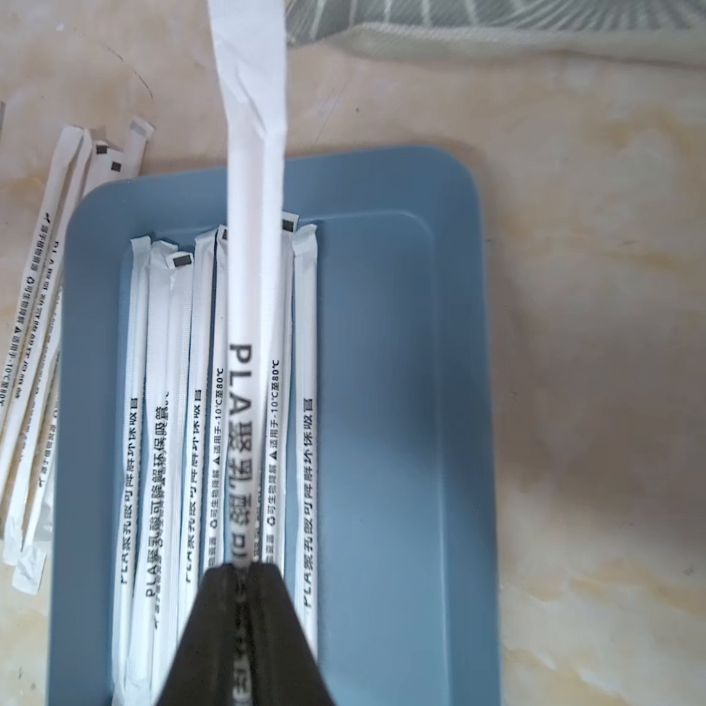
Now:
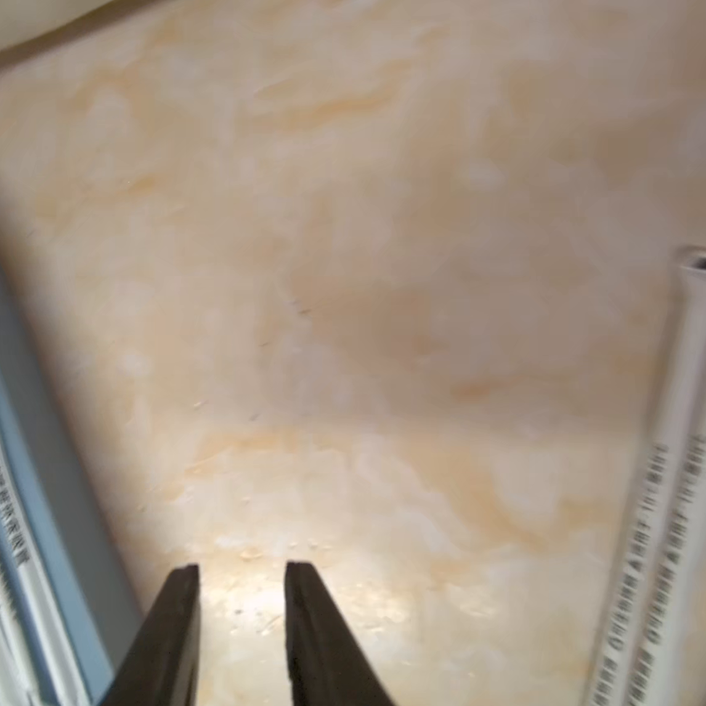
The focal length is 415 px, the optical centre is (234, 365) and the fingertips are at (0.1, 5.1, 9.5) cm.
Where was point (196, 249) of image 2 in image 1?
[695, 361]
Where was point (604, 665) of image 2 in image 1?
out of view
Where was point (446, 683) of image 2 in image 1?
out of view
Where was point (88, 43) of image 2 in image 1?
[653, 76]
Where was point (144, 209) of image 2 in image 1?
[645, 285]
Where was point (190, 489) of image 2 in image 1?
[568, 601]
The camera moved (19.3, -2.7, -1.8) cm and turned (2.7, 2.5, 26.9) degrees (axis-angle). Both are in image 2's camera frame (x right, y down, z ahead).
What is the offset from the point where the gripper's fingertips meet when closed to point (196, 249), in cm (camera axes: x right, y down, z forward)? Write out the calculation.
In image 1: (695, 361)
Lens distortion: small
With the camera's turn undone = (695, 361) rotated by (-2.7, -2.5, -26.9) degrees = (609, 187)
Shift in x = 609 − 196 = 413 px
Pixels from centre = 609 − 234 = 375 px
Depth = (focal length × move right − pixels from centre × move ahead) / shift = (415 × 19.3 − 375 × (-1.8)) / 413 = (8009.5 − (-675)) / 413 = 8684.5 / 413 = 21.0 cm
Right of the camera ≈ -1.9 cm
Down from the camera ≈ -5.5 cm
From the fingertips = (right, down, depth) − fingertips = (-1.9, -5.5, 21.0) − (0.1, 5.1, 9.5) = (-2.0, -10.6, 11.5) cm
If I closed now, would that point be between the fingertips? no
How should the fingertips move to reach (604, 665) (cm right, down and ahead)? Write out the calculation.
In image 1: out of view, so can't triangulate
Depth ≈ 16.2 cm
Right of the camera ≈ 14.5 cm
Down from the camera ≈ 11.0 cm
From the fingertips = (right, down, depth) − fingertips = (14.5, 11.0, 16.2) − (0.1, 5.1, 9.5) = (14.4, 5.9, 6.7) cm
If I closed now, would that point be between the fingertips? no
